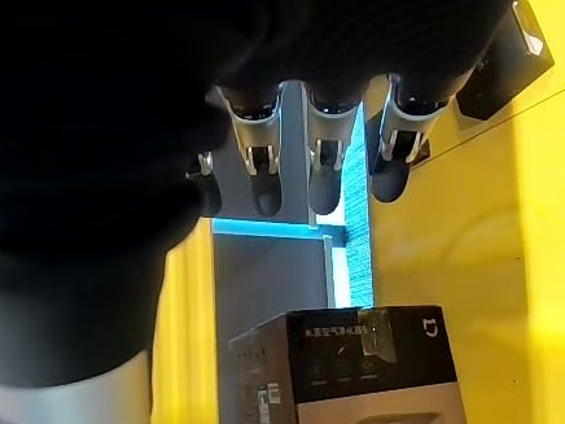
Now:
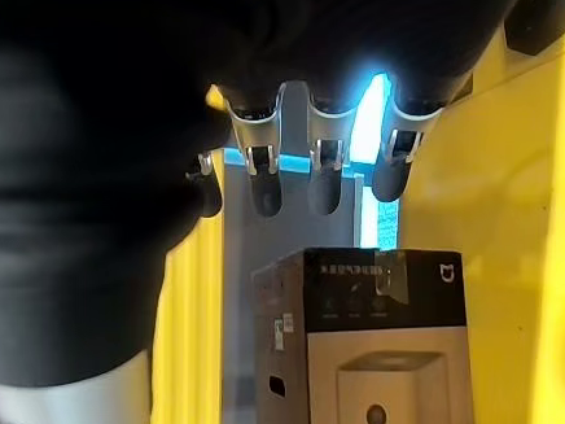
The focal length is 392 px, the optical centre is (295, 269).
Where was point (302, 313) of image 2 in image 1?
[289, 381]
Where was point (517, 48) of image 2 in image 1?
[469, 114]
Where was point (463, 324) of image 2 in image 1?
[454, 380]
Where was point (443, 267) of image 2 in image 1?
[426, 322]
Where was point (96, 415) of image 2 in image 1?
on the gripper
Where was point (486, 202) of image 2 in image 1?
[461, 255]
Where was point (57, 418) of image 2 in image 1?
on the gripper
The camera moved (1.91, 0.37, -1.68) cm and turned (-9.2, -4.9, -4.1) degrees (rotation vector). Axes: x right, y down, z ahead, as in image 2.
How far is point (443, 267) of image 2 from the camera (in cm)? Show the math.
In image 1: (426, 322)
Lens distortion: small
Without the rotation = (426, 322) rotated by (9.2, 4.9, 4.1) degrees = (461, 270)
Disparity in x = 461 - 443 = 18 px
Pixels from centre = 461 - 295 = 166 px
Depth = (focal length · move right - pixels from centre · move ahead) / disparity = (392 · 1.91 - 166 · (-1.68)) / 18 = (748.72 - (-278.88)) / 18 = 1027.6 / 18 = 57.1 cm
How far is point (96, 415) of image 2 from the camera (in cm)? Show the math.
In image 1: it moves with the camera, so can't triangulate
Depth by eye ≈ 8.1 cm
